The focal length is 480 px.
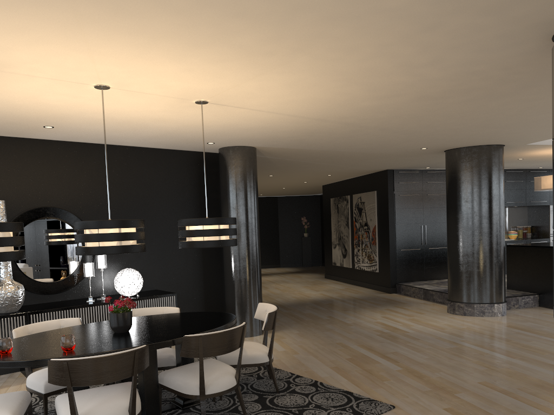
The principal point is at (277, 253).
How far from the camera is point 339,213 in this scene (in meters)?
12.8

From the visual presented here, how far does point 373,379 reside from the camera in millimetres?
4835

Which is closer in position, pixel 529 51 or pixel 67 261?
pixel 529 51

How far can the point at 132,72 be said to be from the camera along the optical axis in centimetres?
346

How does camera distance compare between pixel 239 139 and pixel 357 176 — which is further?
pixel 357 176

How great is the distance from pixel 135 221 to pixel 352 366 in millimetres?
2907

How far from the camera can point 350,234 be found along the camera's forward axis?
12.3m

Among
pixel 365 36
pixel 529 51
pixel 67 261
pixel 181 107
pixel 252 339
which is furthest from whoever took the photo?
pixel 252 339

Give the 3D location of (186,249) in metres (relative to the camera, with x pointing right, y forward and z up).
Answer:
(-1.31, 6.97, 0.05)

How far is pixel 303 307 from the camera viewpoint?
9192mm

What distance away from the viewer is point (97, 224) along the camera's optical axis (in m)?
3.57

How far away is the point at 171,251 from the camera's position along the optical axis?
268 inches

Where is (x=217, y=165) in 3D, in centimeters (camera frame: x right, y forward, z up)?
(-91, 726, 133)

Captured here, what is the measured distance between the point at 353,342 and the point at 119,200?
3.63 meters

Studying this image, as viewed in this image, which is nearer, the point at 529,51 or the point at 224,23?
the point at 224,23

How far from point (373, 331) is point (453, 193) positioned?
273cm

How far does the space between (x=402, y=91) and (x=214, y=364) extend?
2.89 metres

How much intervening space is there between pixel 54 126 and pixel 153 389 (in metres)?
3.09

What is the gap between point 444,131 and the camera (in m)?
6.21

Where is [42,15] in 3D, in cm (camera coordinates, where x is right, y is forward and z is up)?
(-124, 252, 125)

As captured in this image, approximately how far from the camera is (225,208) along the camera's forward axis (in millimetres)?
6848

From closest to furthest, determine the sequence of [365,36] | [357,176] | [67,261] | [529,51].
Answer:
[365,36] < [529,51] < [67,261] < [357,176]

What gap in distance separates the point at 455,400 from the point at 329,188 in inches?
388
